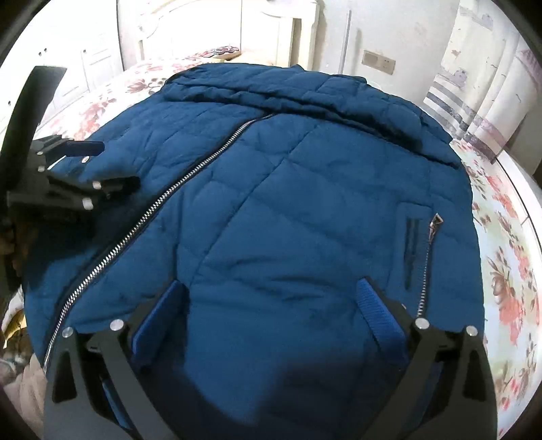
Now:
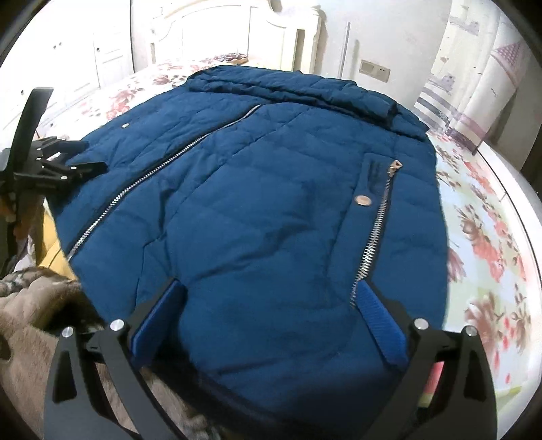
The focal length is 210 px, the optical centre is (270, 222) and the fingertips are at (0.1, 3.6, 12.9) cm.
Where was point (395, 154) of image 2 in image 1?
[432, 199]
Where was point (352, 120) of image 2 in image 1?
[374, 142]
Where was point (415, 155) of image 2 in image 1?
[453, 197]
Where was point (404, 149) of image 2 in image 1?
[441, 189]
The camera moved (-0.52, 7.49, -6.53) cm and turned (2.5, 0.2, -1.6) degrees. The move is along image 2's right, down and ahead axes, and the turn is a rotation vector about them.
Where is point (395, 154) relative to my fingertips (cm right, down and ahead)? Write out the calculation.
Match in image 1: (432, 199)
Lens distortion: too large to triangulate
Depth ≈ 22.0 cm
Right of the camera ≈ 15.8 cm
Down from the camera ≈ -8.6 cm
Offset = (right, down, depth) − fingertips = (15.8, -8.6, 22.0) − (0.1, 3.6, 12.9) = (15.7, -12.2, 9.1) cm
Between the fingers? no
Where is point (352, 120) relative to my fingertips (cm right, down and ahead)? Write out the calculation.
Match in image 1: (374, 142)
Lens distortion: too large to triangulate
Depth ≈ 26.6 cm
Right of the camera ≈ 12.1 cm
Down from the camera ≈ -15.0 cm
Offset = (right, down, depth) − fingertips = (12.1, -15.0, 26.6) − (0.1, 3.6, 12.9) = (12.0, -18.6, 13.7) cm
Between the fingers? no
